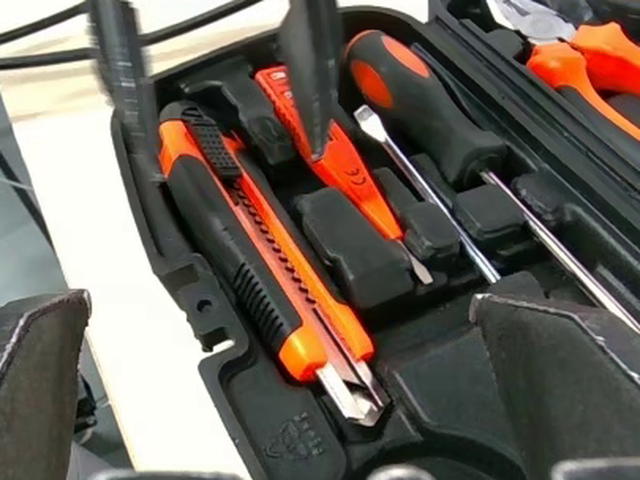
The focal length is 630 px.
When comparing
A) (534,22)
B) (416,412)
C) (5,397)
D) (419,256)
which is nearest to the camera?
(5,397)

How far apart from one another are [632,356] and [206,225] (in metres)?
0.160

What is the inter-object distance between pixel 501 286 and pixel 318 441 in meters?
0.074

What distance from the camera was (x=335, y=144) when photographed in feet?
0.797

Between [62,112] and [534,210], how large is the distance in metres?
0.215

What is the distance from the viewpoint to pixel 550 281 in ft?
0.697

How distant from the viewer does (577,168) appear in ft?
0.734

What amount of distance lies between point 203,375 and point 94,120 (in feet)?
0.547

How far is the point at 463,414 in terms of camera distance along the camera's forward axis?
17.3 centimetres

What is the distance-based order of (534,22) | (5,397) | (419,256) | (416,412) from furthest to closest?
(534,22), (419,256), (416,412), (5,397)

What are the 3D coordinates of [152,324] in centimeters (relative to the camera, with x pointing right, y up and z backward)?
(-5.9, -3.0, -21.6)

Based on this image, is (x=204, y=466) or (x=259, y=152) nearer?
(x=204, y=466)

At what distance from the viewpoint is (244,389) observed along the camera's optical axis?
17.7cm

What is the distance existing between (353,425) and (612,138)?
0.137 meters

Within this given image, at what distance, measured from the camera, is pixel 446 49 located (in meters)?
0.268

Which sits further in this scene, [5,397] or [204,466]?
[204,466]

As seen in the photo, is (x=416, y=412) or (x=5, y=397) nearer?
(x=5, y=397)

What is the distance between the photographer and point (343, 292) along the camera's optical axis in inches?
8.11

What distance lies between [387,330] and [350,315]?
0.018 meters

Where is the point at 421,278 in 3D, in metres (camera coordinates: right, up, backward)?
(0.032, -0.013, -0.206)

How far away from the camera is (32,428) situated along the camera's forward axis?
6.8cm

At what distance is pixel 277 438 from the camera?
16.8 cm

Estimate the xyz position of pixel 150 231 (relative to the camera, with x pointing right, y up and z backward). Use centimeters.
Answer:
(-5.9, 0.3, -21.5)
